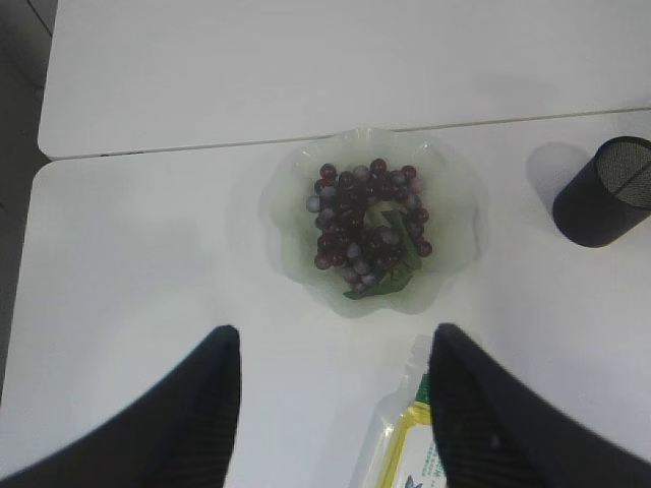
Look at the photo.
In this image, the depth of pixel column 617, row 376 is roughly 51.4 cm.
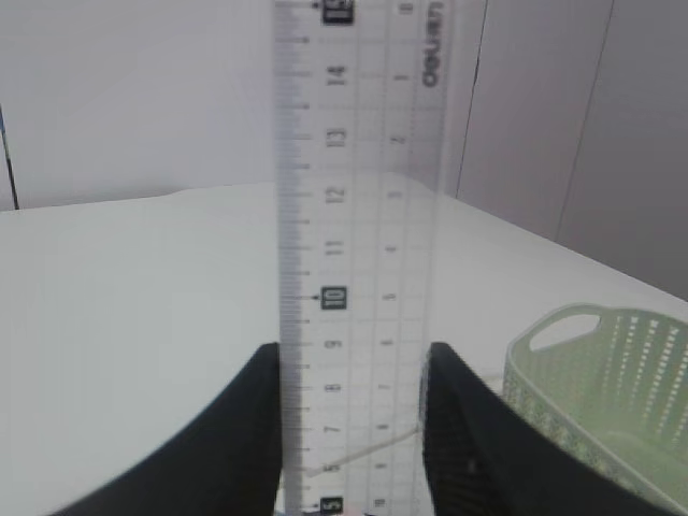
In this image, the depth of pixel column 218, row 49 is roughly 76.4 cm.
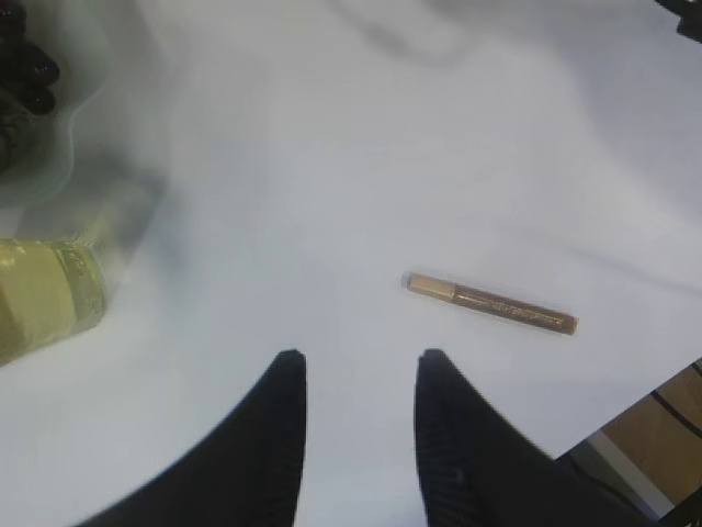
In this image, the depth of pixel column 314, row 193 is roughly 37.9 cm.
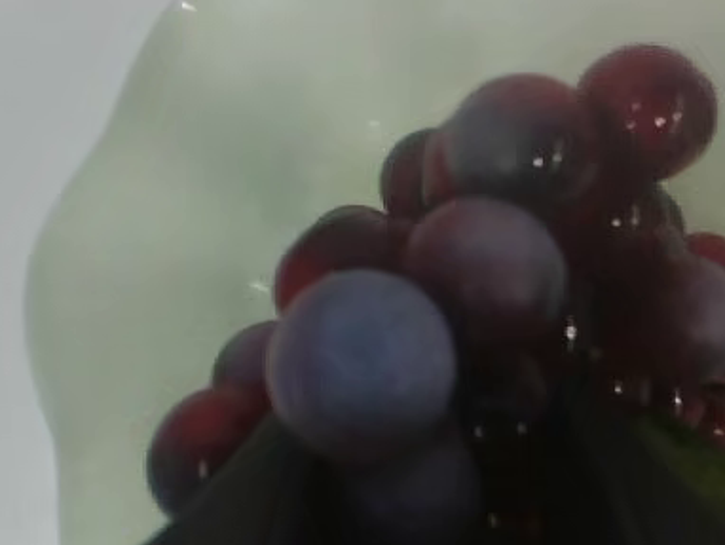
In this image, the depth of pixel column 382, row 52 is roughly 25.7 cm.
